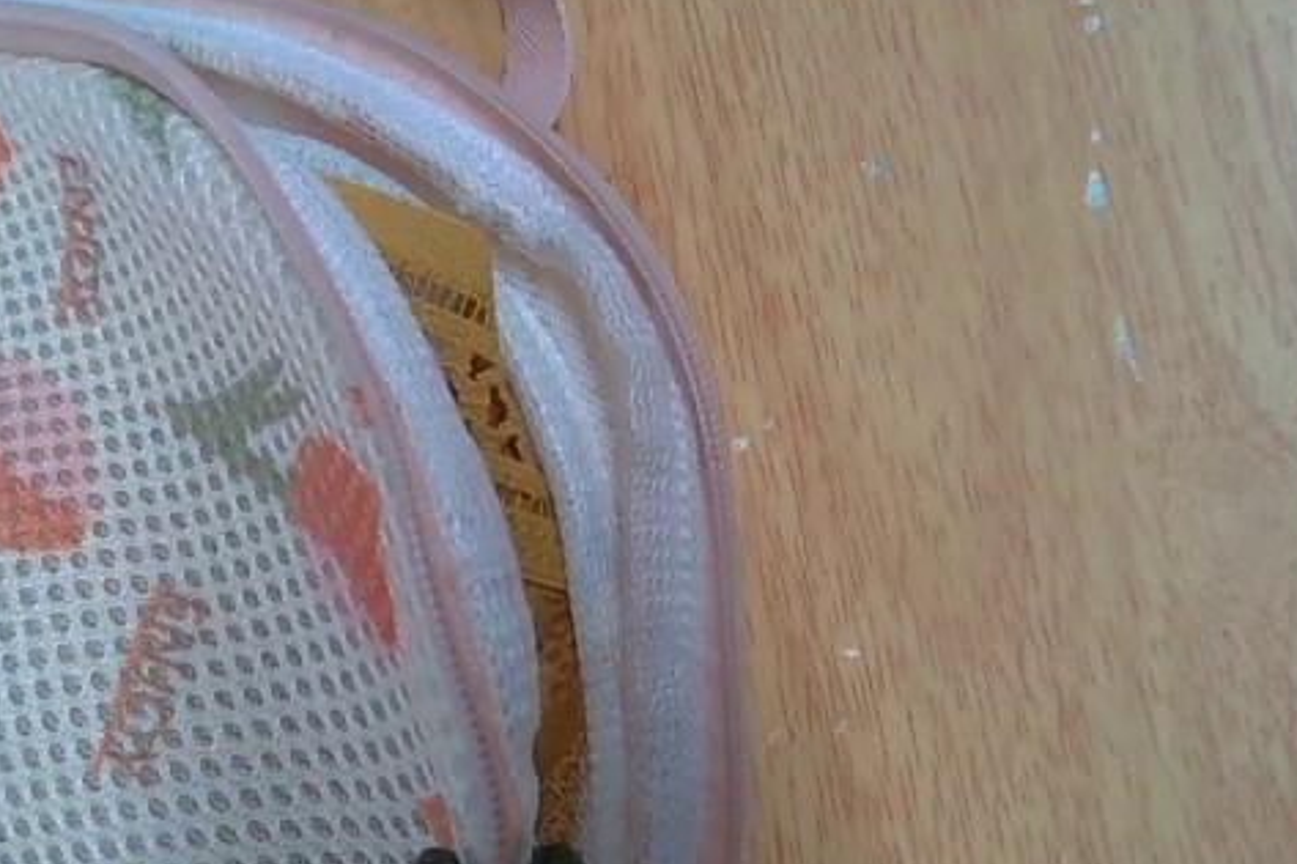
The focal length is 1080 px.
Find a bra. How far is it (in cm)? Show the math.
Position in the image: (440, 316)
Endpoints: (406, 205), (586, 766)
Span in pixels = sqrt((586 - 406)^2 + (766 - 205)^2) = 589 px
Physical span: about 7.4 cm
Depth = focal length * physical span / span in pixels = 1080 * 7.4 / 589 = 13.6 cm
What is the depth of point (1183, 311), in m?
0.123
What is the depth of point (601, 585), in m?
0.140
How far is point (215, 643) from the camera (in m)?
0.115
